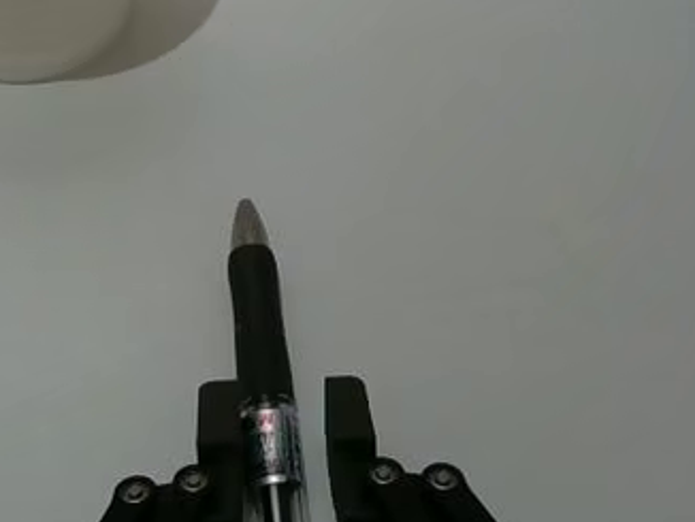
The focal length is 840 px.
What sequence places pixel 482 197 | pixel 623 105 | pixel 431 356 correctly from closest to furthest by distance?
pixel 431 356, pixel 482 197, pixel 623 105

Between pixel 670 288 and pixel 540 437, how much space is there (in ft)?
0.187

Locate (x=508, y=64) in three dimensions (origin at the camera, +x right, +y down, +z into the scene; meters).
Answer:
(0.050, -0.061, 0.262)

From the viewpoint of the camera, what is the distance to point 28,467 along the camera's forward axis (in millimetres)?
176

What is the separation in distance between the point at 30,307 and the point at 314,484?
7.9cm

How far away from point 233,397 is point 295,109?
10.7 cm

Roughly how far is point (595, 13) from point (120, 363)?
19.2cm

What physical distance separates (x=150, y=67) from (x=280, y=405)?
12.5 centimetres

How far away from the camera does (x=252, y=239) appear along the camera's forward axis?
204mm

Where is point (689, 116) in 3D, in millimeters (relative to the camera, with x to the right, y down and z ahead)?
(102, -44, 257)

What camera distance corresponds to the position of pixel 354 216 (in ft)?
0.734

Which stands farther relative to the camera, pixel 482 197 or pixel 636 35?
pixel 636 35

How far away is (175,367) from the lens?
19.3cm

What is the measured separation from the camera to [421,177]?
234mm

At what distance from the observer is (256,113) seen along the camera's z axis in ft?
0.788

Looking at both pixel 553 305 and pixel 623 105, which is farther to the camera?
pixel 623 105

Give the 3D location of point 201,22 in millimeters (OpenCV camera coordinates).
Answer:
(-46, -76, 259)

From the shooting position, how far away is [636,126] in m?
0.253

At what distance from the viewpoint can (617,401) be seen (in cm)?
20.2

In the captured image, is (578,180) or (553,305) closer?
(553,305)

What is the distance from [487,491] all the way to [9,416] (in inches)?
4.06

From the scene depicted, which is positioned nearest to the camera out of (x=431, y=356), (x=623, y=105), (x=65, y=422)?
(x=65, y=422)

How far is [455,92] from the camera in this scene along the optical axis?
0.832 ft
